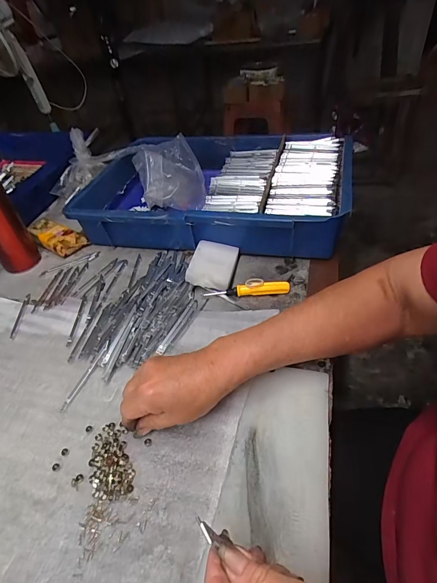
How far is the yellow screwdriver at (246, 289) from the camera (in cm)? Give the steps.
Opposite edges: (204, 293), (290, 288)
Actual span parallel to the image plane ≈ 11.7 cm
Apparent span = √((290 − 204)² + (293 − 288)²) = 86 px
Focal length ≈ 340 px
Distance = focal length × actual span ÷ apparent span = 340 × 11.7 ÷ 86 = 46.3 cm
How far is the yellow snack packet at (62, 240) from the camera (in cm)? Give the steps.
Opposite edges: (30, 225), (83, 247)
Actual span parallel to the image plane ≈ 10.1 cm
Apparent span = √((83 − 30)² + (247 − 225)²) = 57 px
Distance = focal length × actual span ÷ apparent span = 340 × 10.1 ÷ 57 = 60.2 cm
